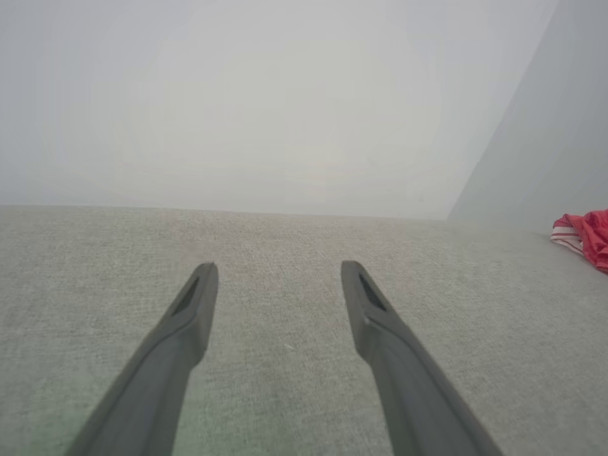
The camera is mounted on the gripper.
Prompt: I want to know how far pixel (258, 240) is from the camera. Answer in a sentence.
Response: From where the picture was taken, pixel (258, 240) is about 9.7 inches away.

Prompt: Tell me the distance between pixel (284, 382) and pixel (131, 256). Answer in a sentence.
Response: The straight-line distance between pixel (284, 382) and pixel (131, 256) is 5.2 inches.

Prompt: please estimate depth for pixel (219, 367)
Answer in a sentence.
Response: Looking through the camera, pixel (219, 367) is about 5.9 inches away.

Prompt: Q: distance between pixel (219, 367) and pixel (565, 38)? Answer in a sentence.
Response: The 3D distance between pixel (219, 367) and pixel (565, 38) comes to 28.7 inches.

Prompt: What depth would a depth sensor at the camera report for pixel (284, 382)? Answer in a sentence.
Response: From the lens, pixel (284, 382) is about 5.9 inches away.

